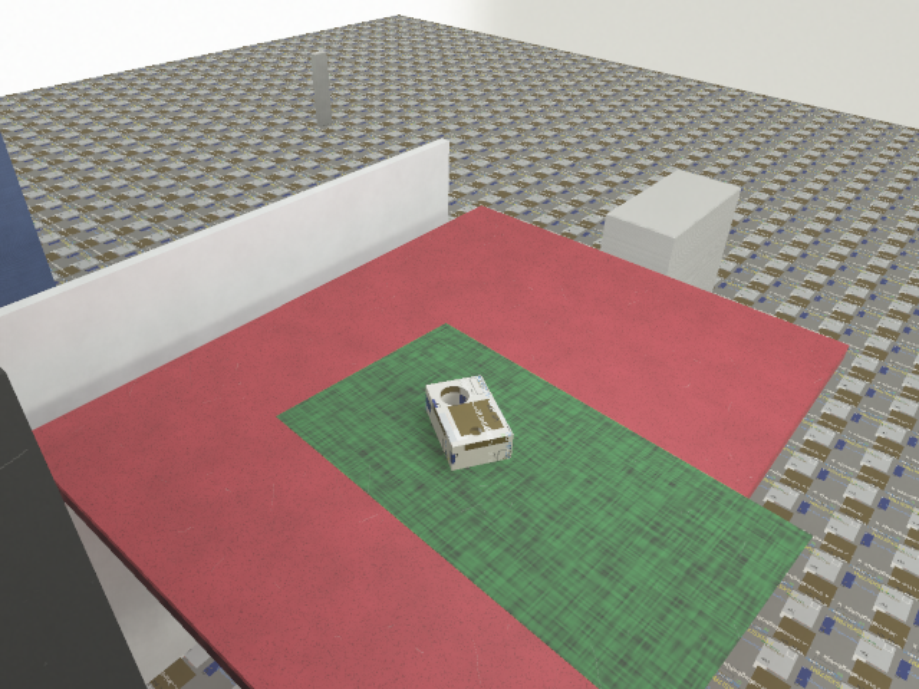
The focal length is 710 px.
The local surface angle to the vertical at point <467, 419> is 89 degrees.
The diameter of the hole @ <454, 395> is 3.8 cm.
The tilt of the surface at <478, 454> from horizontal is 90 degrees.
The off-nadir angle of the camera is 54 degrees.
